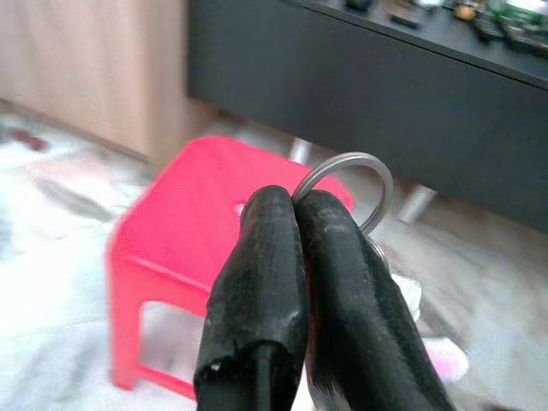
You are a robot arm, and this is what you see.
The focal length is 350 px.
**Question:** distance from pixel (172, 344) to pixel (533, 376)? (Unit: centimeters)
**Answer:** Just about 94.4 centimeters.

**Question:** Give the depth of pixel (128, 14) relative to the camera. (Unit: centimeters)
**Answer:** It's about 72.5 centimeters away.

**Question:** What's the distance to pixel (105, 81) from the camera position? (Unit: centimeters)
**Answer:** 86.1 centimeters from the camera.

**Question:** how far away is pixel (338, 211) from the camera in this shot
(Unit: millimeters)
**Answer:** Its depth is about 79 millimeters.

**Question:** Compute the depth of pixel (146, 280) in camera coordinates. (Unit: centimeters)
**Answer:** The camera is 39.9 centimeters from pixel (146, 280).

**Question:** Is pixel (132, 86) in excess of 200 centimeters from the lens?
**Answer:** No

